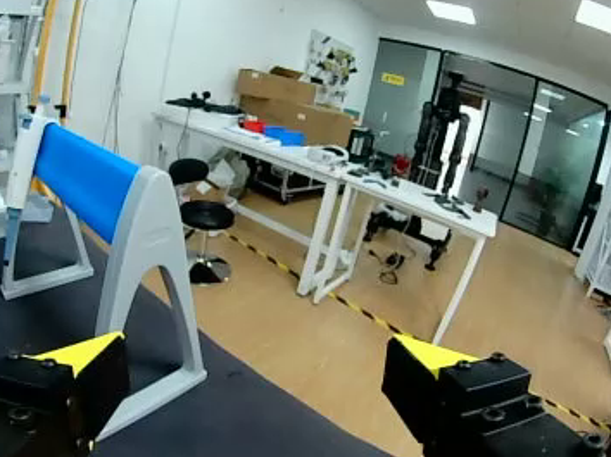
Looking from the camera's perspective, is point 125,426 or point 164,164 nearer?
point 125,426

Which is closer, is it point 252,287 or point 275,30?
point 252,287

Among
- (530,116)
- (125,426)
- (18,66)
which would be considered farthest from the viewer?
(530,116)

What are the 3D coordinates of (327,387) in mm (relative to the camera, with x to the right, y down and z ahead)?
(108, 686, 1474)

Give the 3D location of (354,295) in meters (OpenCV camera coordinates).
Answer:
(0.312, 0.419, 2.243)

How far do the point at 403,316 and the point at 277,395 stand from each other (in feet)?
6.037

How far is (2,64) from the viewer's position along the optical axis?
45.85 inches

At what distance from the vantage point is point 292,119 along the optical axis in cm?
319.4

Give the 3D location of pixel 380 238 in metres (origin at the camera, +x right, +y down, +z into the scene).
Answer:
(0.684, 0.096, 3.267)

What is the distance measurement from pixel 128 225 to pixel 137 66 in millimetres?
2753

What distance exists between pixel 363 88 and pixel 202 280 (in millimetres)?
4763

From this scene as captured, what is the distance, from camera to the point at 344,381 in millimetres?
1526

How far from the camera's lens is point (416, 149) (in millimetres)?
2947

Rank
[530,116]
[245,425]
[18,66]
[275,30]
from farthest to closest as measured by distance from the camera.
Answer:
[530,116] → [275,30] → [18,66] → [245,425]

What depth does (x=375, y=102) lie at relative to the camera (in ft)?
19.170

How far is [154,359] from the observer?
1.361 ft

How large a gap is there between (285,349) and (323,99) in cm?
386.4

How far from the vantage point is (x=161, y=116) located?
232.7cm

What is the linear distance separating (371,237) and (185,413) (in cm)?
299.3

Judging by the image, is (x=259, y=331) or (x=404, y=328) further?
(x=404, y=328)

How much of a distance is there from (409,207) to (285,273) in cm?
100.8

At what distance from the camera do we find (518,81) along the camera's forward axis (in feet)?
14.719

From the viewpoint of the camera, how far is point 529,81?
438.7 centimetres
